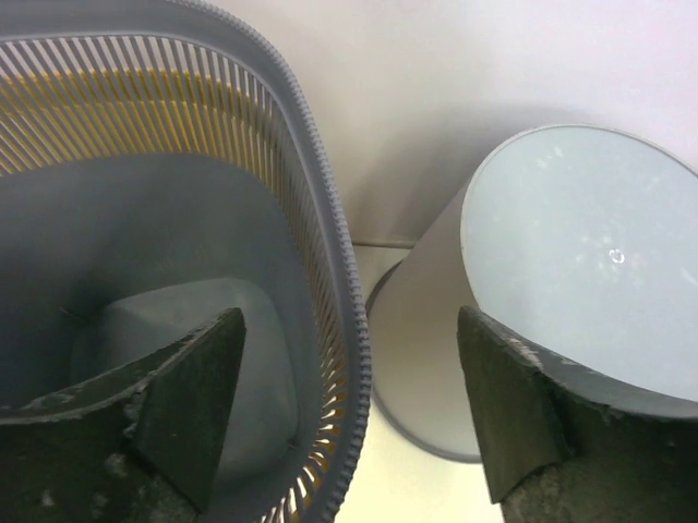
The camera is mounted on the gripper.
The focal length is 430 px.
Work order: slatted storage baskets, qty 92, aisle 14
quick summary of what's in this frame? Wrist-camera view of two worn dark gripper jaws above a grey slatted basket and a pale cylinder-like object, next to a light wall.
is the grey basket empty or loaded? The part of it in view looks empty.
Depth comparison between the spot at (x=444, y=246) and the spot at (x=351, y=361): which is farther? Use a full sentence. In this photo, of the spot at (x=444, y=246) and the spot at (x=351, y=361), the more distant one is the spot at (x=444, y=246).
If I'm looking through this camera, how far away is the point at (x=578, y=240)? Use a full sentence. Seen from the camera, the point at (x=578, y=240) lies at a depth of 0.248 metres.
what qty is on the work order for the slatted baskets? 92 baskets
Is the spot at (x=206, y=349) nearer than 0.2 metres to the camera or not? yep
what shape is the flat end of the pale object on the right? It's round.
